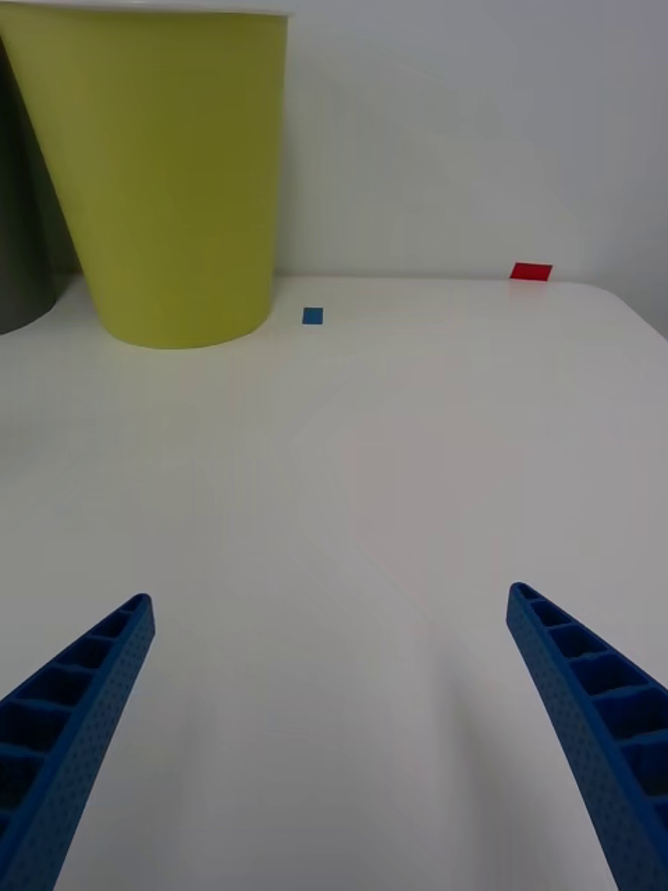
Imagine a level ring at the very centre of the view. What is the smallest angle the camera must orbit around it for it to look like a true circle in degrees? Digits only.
53
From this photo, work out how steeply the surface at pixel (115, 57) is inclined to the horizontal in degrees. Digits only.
77
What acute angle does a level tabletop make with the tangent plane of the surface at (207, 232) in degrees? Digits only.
84
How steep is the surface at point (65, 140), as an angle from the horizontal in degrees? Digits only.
83
